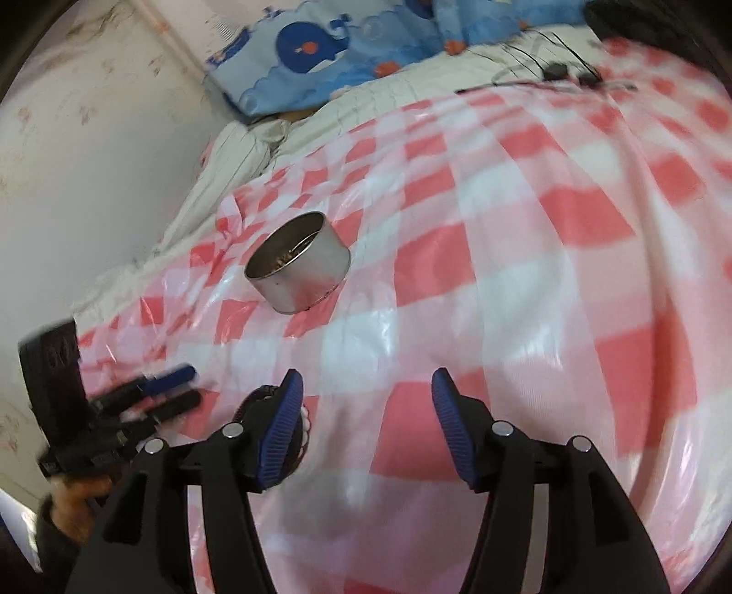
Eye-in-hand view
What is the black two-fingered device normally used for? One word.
Gripping
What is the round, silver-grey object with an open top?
It is a metal tin.
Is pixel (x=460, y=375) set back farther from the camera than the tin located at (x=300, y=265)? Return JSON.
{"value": false}
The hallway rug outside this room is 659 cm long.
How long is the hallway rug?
The hallway rug is 659 cm long.
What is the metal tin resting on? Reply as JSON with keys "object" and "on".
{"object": "metal tin", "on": "checked sheet"}
